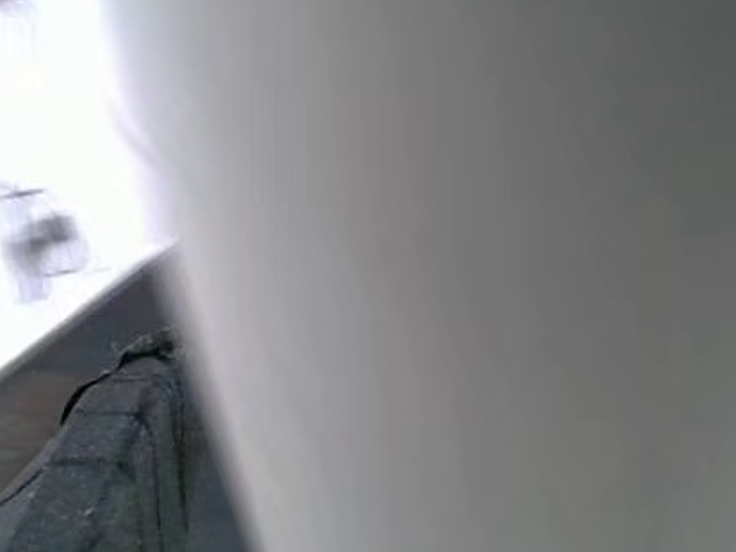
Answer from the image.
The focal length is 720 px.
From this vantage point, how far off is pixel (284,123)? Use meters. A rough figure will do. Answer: I'd estimate 0.05 meters.
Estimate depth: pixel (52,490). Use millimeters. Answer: 64 millimeters, roughly.
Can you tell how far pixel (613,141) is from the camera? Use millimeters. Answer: Estimated at 53 millimeters.
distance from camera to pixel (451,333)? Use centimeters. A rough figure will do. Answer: 6 centimeters.
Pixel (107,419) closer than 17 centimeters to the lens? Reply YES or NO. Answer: YES
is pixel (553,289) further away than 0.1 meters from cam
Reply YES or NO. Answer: NO
